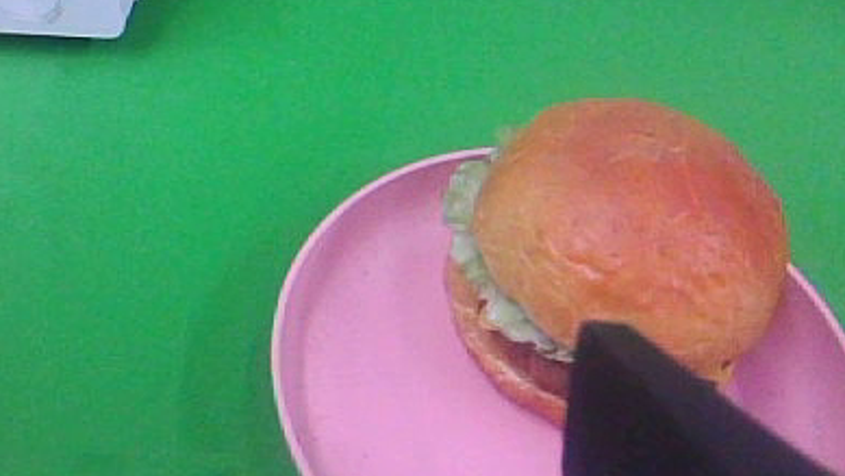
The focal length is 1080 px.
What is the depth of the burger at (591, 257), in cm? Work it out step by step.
Physical size ≈ 11.1 cm
Edges: (450, 293), (783, 209)
Size in pixels = sqrt((783 - 450)^2 + (293 - 209)^2) = 343 px
Distance = focal length * physical size / size in pixels = 1080 * 11.1 / 343 = 35.0 cm
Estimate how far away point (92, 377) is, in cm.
41.9
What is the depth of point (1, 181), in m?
0.492
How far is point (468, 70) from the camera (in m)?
0.540
